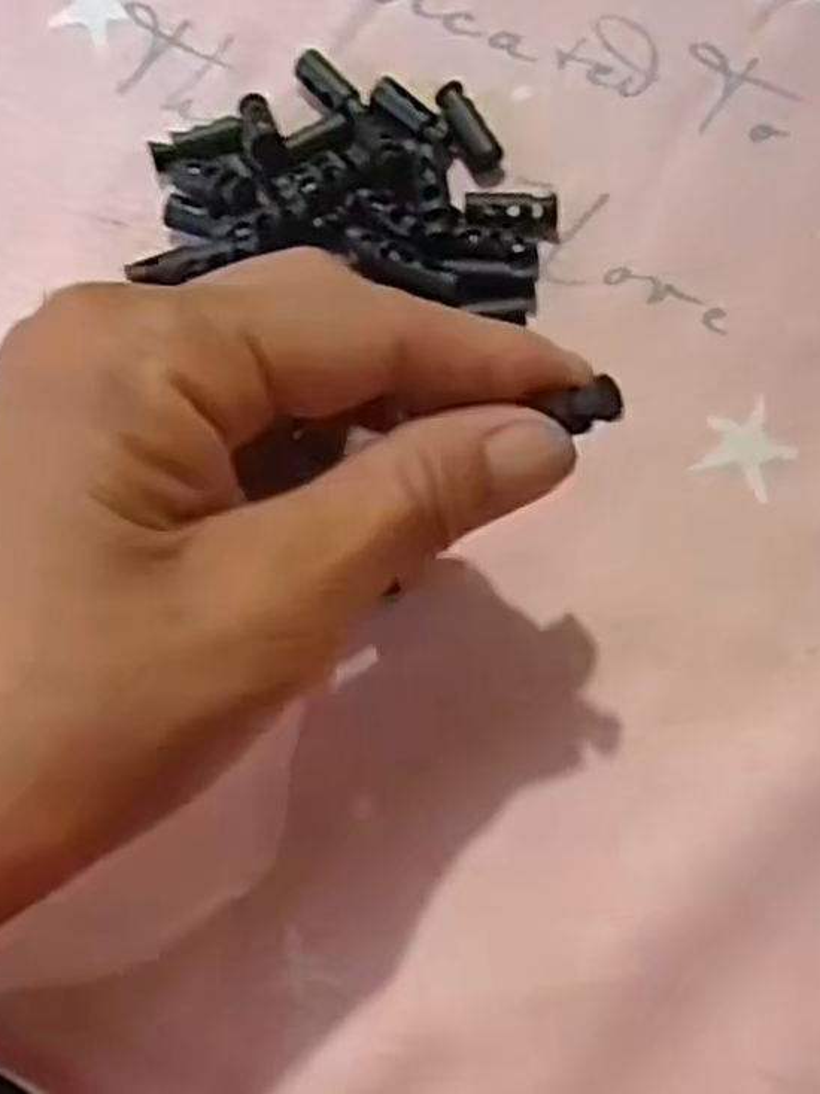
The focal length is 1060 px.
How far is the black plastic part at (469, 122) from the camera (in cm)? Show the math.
Endpoints: (441, 87), (495, 171)
True span ~ 2.6 cm
Span in pixels = sqrt((495 - 441)**2 + (171 - 87)**2) = 100 px
Depth = focal length * true span / span in pixels = 1060 * 2.6 / 100 = 27.6 cm
